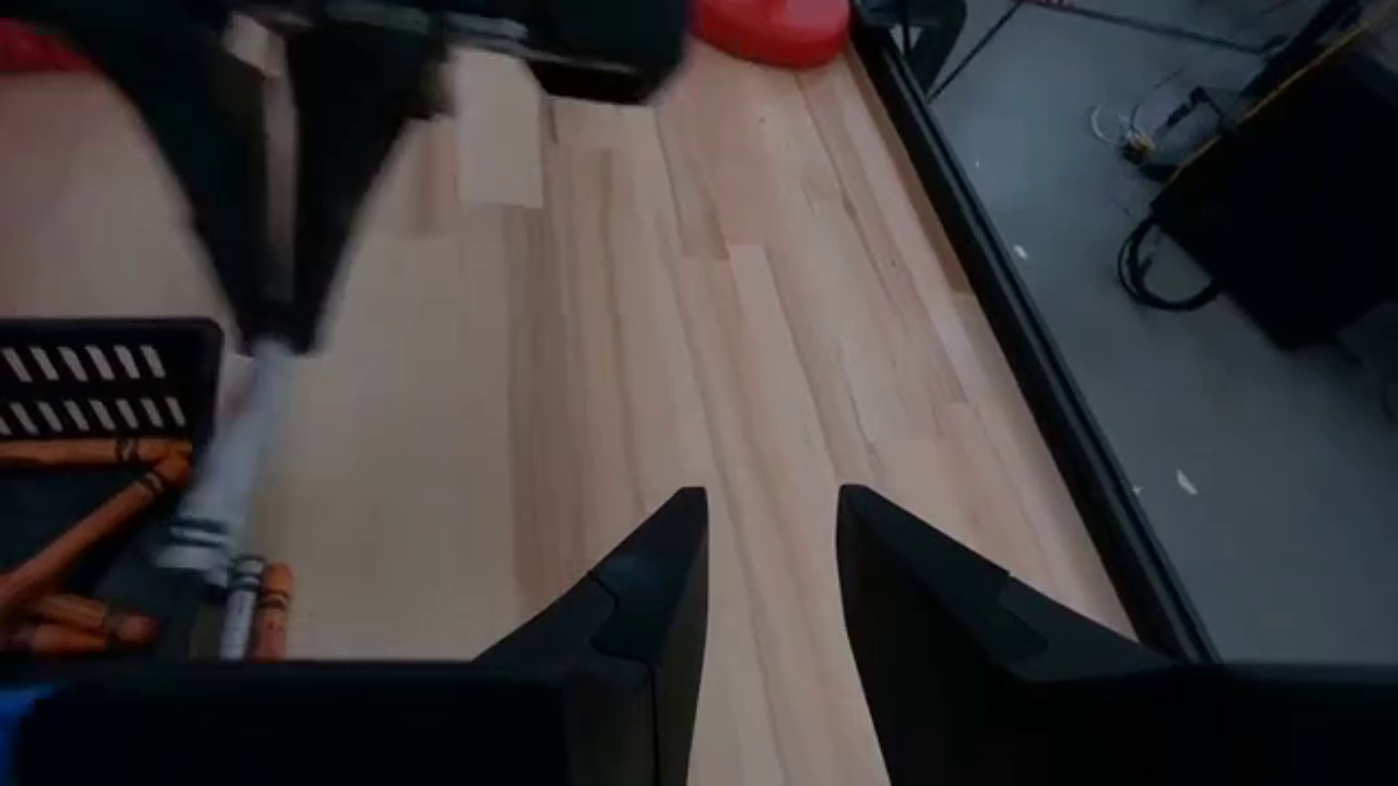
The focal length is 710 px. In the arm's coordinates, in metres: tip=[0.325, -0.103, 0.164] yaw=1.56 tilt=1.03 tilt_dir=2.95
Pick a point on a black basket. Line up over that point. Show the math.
Black basket: pixel (103, 378)
Going straight down, the gripper lands at: (596, 739)
Error right in the image ~ -0.175 m
Error up in the image ~ 0.089 m
Image right, in the arm's axes = (cos(yaw), sin(yaw)) = (cos(1.56), sin(1.56)) = (0.011, 1.000)
Image up, in the arm's axes = (-sin(yaw), cos(yaw)) = (-1.000, 0.011)
Move = error right * image right + error up * image up = -0.175 * (0.011, 1.000) + 0.089 * (-1.000, 0.011) = (-0.091, -0.174) m
Target = tip + move = (0.325, -0.103) + (-0.091, -0.174) = (0.234, -0.277) m
Length of the move = sqrt((-0.091)**2 + (-0.174)**2) = 0.196 m
Lined up before moving (within 0.02 m)? 0.196 >= 0.02, so no
